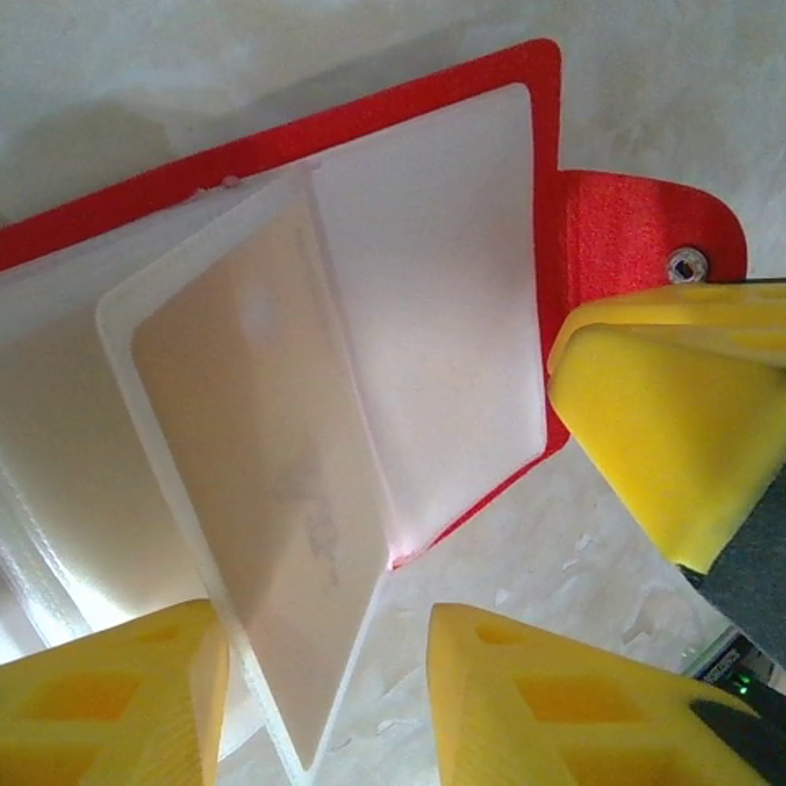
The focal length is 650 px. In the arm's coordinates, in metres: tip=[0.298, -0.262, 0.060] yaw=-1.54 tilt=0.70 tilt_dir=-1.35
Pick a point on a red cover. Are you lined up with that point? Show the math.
Red cover: at (608, 230)
Spot straight below the gripper: (268, 584)
Error right in the image: about 0.099 m
Error up in the image: about 0.052 m
Image right, in the arm's axes = (cos(yaw), sin(yaw)) = (cos(-1.54), sin(-1.54)) = (0.031, -1.000)
Image up, in the arm's axes = (-sin(yaw), cos(yaw)) = (1.000, 0.031)
Move = error right * image right + error up * image up = 0.099 * (0.031, -1.000) + 0.052 * (1.000, 0.031) = (0.055, -0.097) m
Goal = tip + move = (0.298, -0.262) + (0.055, -0.097) = (0.353, -0.359) m
Distance to move = sqrt(0.055^2 + (-0.097)^2) = 0.112 m
Lined up (within 0.02 m)? 0.112 >= 0.02, so no
